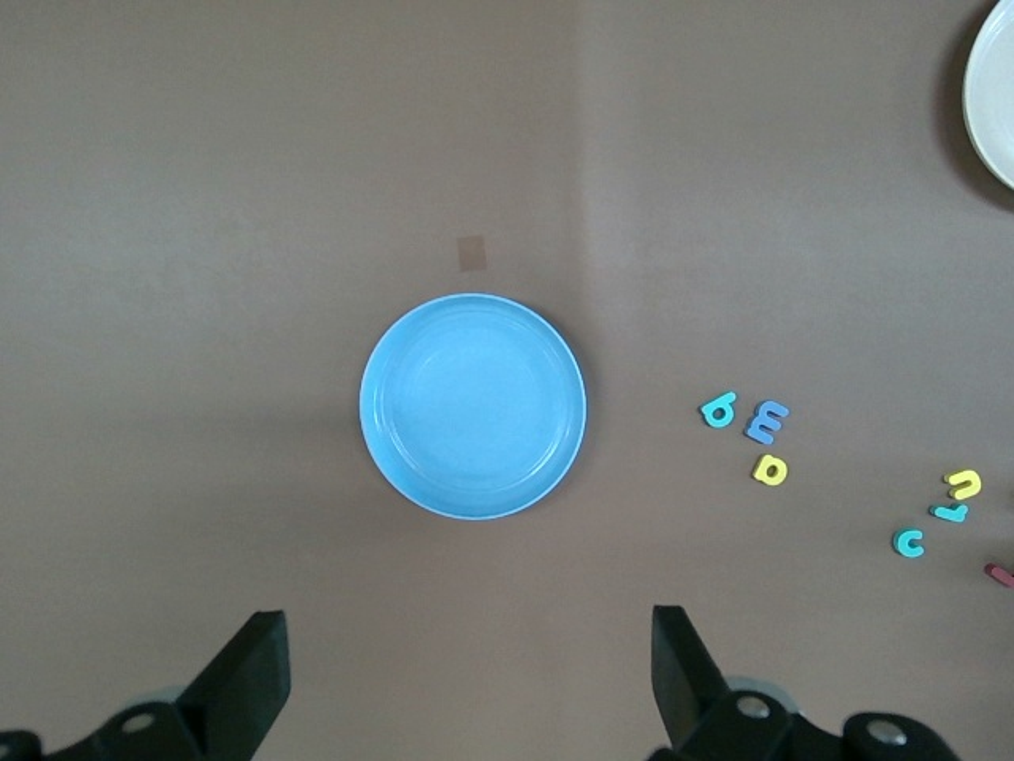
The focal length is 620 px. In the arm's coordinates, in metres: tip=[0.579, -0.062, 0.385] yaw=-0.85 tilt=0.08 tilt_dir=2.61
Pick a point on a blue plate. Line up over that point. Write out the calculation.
Blue plate: at (472, 405)
Where the gripper would land: (535, 407)
Offset right in the image ≈ -0.055 m
Offset up in the image ≈ 0.003 m
Image right, in the arm's axes = (cos(yaw), sin(yaw)) = (cos(-0.85), sin(-0.85)) = (0.660, -0.751)
Image up, in the arm's axes = (-sin(yaw), cos(yaw)) = (0.751, 0.660)
Move = offset right × image right + offset up × image up = -0.055 × (0.660, -0.751) + 0.003 × (0.751, 0.660) = (-0.034, 0.043) m
Goal = tip + move = (0.579, -0.062) + (-0.034, 0.043) = (0.545, -0.019) m
Distance to move = √((-0.034)² + 0.043²) = 0.055 m
Lined up before the move (within 0.02 m)? 0.055 ≥ 0.02, so no
